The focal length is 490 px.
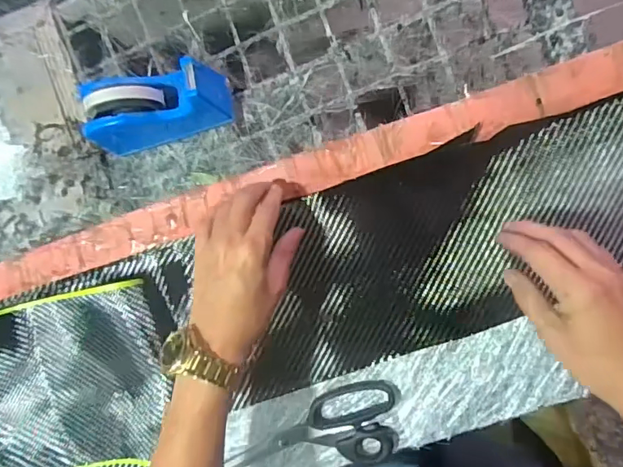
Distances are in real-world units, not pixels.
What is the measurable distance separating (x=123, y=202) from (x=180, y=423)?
13.38 inches

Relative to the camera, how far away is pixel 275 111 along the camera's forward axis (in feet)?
1.910

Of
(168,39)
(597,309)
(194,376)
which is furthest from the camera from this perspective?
(168,39)

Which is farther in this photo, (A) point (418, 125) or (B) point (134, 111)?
(B) point (134, 111)

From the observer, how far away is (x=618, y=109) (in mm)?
430

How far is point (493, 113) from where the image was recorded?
435mm

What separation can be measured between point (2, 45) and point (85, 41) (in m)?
0.116

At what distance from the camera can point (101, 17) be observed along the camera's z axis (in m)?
0.616

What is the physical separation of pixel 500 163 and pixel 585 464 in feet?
1.479

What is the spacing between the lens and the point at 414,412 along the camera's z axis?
0.476 meters

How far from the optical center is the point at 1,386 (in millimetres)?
491

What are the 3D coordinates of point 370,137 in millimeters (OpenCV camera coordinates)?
(56, -90, 455)

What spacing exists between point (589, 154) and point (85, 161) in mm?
571

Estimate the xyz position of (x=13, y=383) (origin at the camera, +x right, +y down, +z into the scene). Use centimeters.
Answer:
(-29.5, 14.9, 48.8)

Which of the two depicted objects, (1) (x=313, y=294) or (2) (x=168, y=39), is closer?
(1) (x=313, y=294)

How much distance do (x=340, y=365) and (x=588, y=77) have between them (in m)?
0.349

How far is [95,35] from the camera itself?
62.0cm

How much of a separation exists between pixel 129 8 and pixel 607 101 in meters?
0.545

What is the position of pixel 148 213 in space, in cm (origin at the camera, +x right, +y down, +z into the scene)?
(-16.0, -2.0, 48.1)

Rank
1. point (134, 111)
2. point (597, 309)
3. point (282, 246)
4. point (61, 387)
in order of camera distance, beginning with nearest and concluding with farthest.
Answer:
point (597, 309)
point (282, 246)
point (61, 387)
point (134, 111)

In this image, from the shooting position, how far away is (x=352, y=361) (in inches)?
18.92

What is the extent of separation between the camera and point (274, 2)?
0.571 meters

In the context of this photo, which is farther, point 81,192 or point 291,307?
point 81,192
